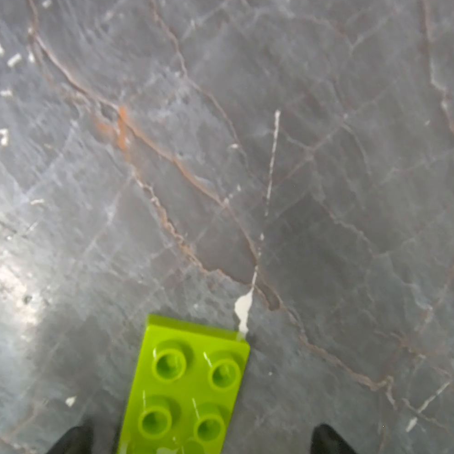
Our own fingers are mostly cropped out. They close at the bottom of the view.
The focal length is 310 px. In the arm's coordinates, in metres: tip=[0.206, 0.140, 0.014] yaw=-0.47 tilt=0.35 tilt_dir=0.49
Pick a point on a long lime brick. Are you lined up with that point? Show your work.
Long lime brick: pixel (181, 424)
Where the gripper would land: (204, 435)
Gap right in the picture ~ -0.007 m
Gap up in the picture ~ 0.005 m
Picture right, in the arm's axes = (cos(yaw), sin(yaw)) = (cos(-0.47), sin(-0.47)) = (0.892, -0.453)
Picture up, in the arm's axes = (-sin(yaw), cos(yaw)) = (0.453, 0.892)
Move = gap right * picture right + gap up * picture up = -0.007 * (0.892, -0.453) + 0.005 * (0.453, 0.892) = (-0.004, 0.008) m
Target = tip + move = (0.206, 0.140) + (-0.004, 0.008) = (0.202, 0.148) m
Distance to move = sqrt((-0.004)**2 + 0.008**2) = 0.009 m
Lined up (within 0.02 m)? 0.009 < 0.02, so yes
